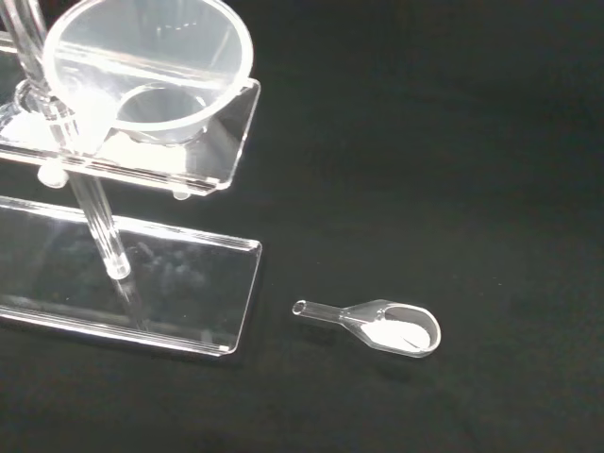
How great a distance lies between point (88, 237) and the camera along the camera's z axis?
0.45 metres

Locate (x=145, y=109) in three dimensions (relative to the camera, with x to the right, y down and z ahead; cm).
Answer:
(-7.7, -5.8, 28.2)

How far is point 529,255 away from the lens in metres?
0.47

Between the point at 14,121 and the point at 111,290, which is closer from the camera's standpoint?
the point at 14,121

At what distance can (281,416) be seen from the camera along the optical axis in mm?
383

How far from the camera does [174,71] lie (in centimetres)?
28.0

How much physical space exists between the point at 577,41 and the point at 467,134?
0.21 metres

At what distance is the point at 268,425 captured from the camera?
0.38 metres

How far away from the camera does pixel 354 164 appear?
51.6 centimetres

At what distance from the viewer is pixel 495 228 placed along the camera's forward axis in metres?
0.48

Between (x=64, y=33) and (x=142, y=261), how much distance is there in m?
0.22

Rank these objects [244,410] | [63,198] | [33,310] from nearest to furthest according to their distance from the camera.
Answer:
[244,410] < [33,310] < [63,198]

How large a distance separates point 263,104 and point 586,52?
0.36 meters

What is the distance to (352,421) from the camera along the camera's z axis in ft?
1.26

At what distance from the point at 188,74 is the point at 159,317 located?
7.94 inches

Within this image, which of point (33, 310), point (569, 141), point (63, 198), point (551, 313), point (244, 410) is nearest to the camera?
point (244, 410)

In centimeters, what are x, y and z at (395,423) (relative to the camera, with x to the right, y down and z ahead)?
(6.1, 13.1, 38.6)

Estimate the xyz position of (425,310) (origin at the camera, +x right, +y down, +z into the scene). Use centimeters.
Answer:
(8.7, 6.1, 41.8)

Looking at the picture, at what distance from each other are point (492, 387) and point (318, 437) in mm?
127

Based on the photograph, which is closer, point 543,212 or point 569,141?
point 543,212

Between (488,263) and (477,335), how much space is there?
6.6 cm

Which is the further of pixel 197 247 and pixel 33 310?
pixel 197 247

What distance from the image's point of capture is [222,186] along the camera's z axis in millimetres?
268
